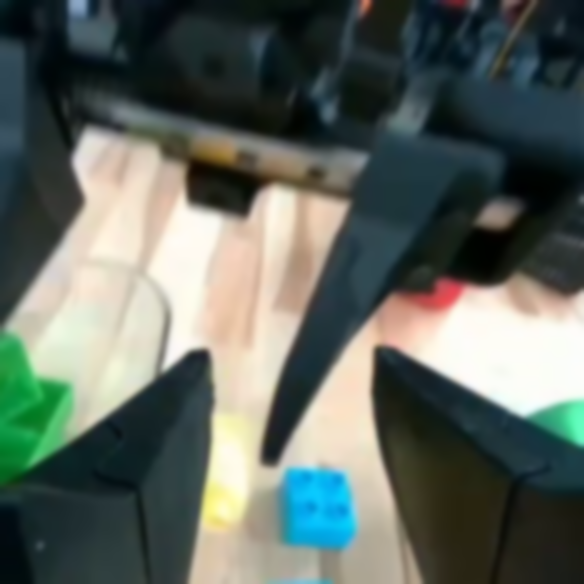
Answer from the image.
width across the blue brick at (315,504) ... 37 millimeters
